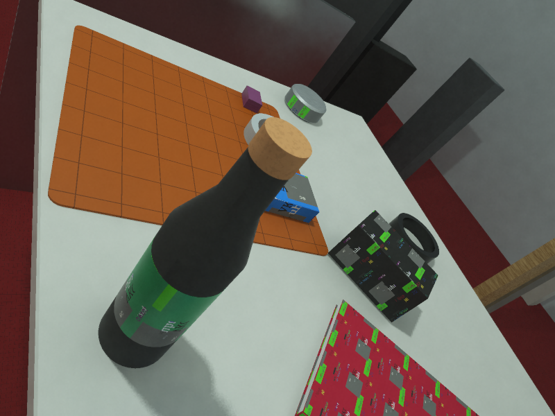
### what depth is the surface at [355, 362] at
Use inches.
17.7

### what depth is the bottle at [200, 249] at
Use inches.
9.4

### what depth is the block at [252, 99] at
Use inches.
27.4

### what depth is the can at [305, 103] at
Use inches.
31.2

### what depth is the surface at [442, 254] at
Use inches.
30.9

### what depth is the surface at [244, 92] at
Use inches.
28.4

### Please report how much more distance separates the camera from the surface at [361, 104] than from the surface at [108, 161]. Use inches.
93.5

